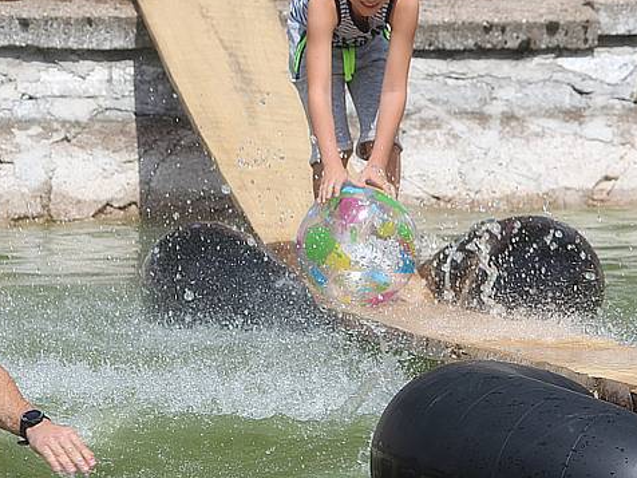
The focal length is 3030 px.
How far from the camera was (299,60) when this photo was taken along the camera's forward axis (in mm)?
14385

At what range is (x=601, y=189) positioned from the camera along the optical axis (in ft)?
60.8

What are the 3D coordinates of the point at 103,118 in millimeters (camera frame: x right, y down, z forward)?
(-1278, -717, 18000)

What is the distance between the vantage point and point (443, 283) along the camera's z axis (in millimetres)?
13377

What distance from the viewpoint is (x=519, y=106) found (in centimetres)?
1848

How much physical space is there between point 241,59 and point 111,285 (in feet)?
8.15

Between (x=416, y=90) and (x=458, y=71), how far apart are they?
29 cm

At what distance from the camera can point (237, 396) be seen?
1139 cm

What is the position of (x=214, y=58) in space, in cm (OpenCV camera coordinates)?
(-58, -101, 1687)

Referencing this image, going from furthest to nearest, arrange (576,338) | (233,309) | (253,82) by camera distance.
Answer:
(253,82), (233,309), (576,338)

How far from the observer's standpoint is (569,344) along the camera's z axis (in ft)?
35.7

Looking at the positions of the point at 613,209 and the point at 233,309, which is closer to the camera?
the point at 233,309

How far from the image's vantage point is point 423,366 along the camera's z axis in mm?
11407

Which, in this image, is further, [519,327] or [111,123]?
[111,123]

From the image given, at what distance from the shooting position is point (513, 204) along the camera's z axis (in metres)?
18.3

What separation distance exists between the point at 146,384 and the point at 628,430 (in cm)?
411

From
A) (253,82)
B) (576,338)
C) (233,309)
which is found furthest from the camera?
(253,82)

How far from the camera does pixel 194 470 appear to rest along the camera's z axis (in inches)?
390

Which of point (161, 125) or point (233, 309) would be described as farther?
point (161, 125)

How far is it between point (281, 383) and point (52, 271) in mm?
4044

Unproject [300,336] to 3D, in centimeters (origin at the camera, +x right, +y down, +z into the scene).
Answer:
(-7, 40, 1254)

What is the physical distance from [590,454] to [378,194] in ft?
17.7

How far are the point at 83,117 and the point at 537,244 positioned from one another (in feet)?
17.2
